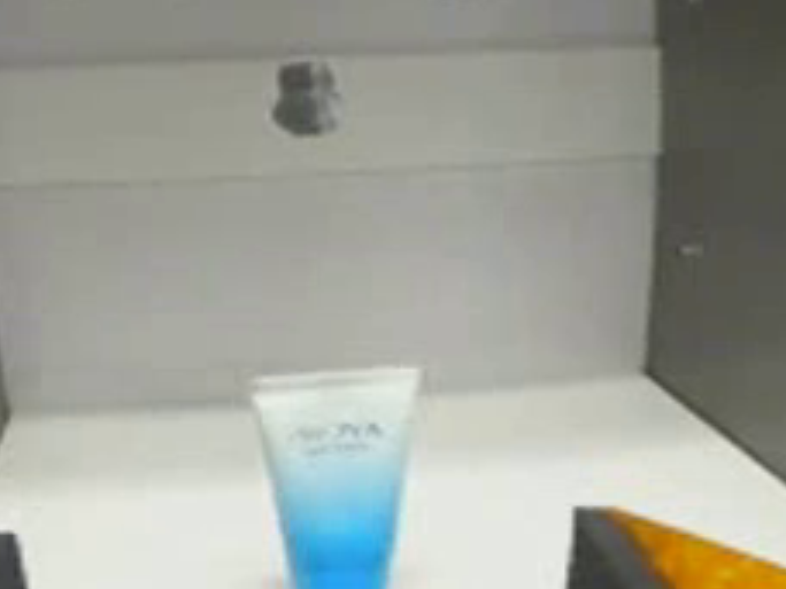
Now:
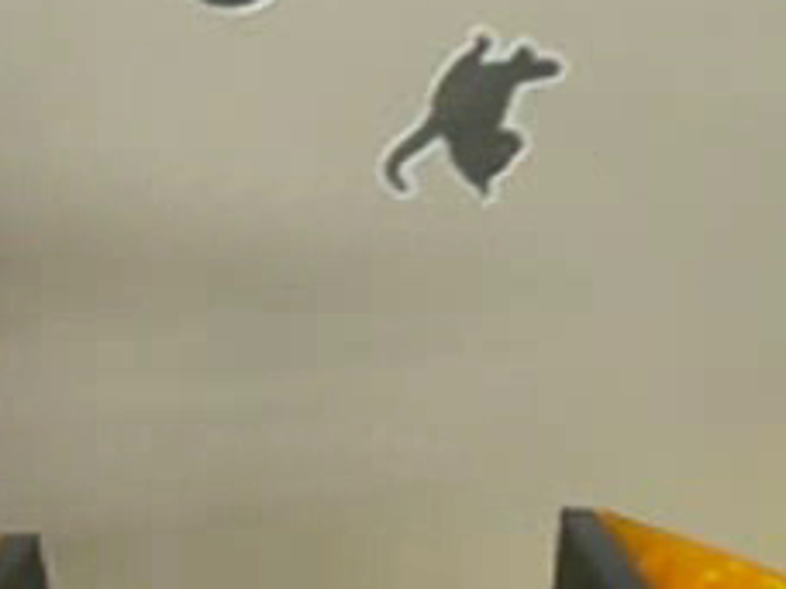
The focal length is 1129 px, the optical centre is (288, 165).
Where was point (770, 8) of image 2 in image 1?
moved
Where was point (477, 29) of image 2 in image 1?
moved
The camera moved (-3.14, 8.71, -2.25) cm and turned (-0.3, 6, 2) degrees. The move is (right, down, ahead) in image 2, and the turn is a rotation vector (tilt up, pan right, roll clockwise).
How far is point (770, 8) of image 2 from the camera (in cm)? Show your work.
Same point in image 1: it moved, so can't triangulate
Estimated depth ≈ 31.6 cm
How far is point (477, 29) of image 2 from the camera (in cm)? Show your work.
Same point in image 1: it moved, so can't triangulate
Estimated depth ≈ 28.7 cm
